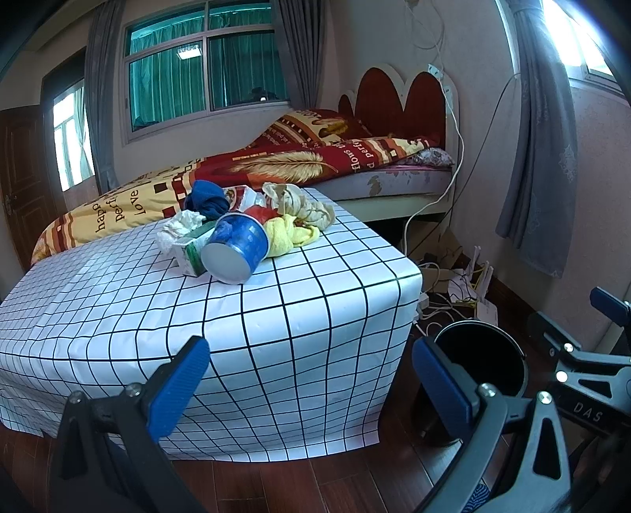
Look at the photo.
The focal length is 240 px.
Q: please estimate depth for the point at (232, 205)
[centimetres] Number only.
A: 40.9
Q: Looking at this photo, what's the depth of the point at (259, 149)? [centimetres] Number only.
A: 108.4
Q: Give the 3D distance separating the checked table near (118, 308) and the point at (239, 401). [centimetres] Number only.
A: 22.4
Q: Find the yellow rag. Give the pixel, then the depth in centimetres.
A: (290, 233), 34.3 centimeters
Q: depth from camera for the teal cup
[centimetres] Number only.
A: not found
Q: Give the pixel coordinates of the black bucket.
A: (483, 359)
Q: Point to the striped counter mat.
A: not in the image
Q: At which pixel can you see the green-white carton, and how far away, in centimetres?
A: (189, 253), 30.7 centimeters
